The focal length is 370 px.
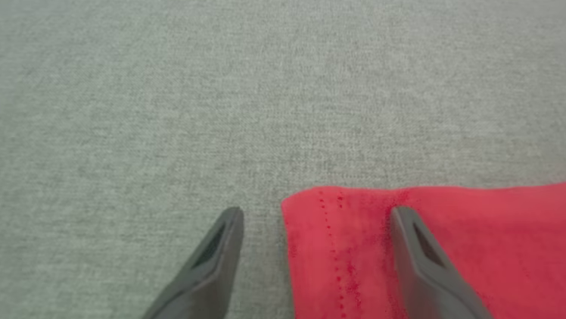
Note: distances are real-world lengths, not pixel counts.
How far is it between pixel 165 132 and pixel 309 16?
4.06 inches

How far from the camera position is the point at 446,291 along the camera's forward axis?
0.072m

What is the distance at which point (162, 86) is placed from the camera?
15.5cm

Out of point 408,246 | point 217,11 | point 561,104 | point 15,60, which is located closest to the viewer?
point 408,246

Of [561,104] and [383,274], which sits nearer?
[383,274]

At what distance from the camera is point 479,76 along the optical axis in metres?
0.160

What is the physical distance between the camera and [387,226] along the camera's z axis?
0.361 feet

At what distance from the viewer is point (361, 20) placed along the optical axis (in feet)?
0.635

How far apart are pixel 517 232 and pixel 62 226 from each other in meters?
0.140

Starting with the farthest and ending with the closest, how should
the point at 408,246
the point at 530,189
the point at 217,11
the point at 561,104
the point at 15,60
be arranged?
the point at 217,11, the point at 15,60, the point at 561,104, the point at 530,189, the point at 408,246

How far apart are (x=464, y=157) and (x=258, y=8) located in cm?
13.1

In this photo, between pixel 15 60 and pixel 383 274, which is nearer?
pixel 383 274

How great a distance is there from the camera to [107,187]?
12.1 centimetres

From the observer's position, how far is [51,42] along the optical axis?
0.179 metres

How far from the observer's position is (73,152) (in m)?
0.132

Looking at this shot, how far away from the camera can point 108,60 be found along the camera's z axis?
16.8cm

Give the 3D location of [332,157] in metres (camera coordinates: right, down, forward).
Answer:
(0.017, -0.001, 0.128)

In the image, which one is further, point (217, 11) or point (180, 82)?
point (217, 11)

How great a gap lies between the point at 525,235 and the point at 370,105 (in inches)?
2.85

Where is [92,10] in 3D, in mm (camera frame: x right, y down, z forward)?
(-96, -75, 201)

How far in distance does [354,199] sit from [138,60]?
0.370ft

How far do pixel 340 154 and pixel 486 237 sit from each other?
0.179 ft

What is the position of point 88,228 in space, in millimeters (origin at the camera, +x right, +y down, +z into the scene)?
(-58, 21, 112)
